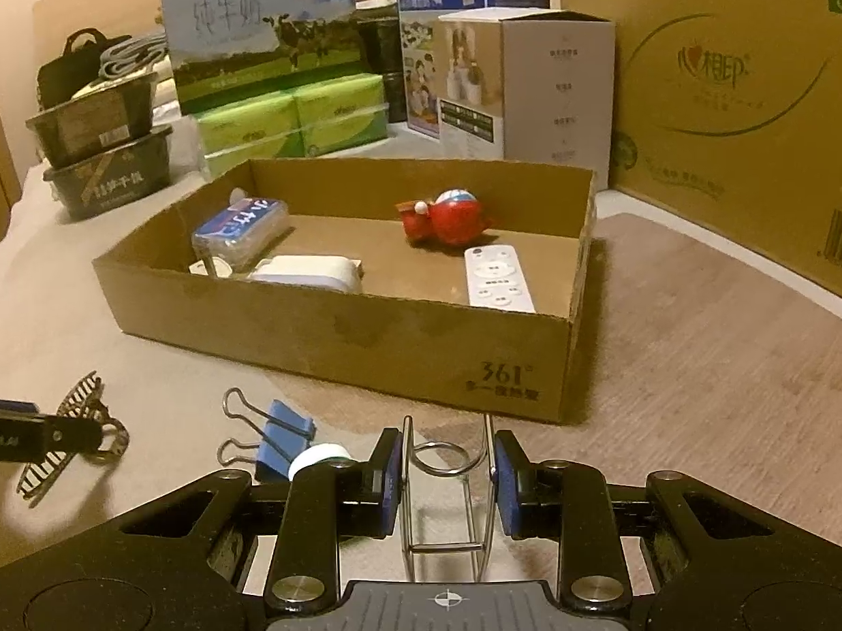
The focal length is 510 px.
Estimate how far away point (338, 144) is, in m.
0.661
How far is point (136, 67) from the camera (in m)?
0.994
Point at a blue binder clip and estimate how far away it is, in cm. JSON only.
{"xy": [283, 433], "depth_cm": 24.3}
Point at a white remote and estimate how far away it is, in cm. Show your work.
Position in the image: (495, 277)
Endpoints: (467, 283), (524, 277)
Size in pixels = √((524 − 467)² + (283 − 277)²) = 57 px
True size ≈ 3.8 cm
Distance from the camera = focal length × true size ÷ size in pixels = 510 × 3.8 ÷ 57 = 34.0 cm
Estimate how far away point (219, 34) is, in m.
0.548
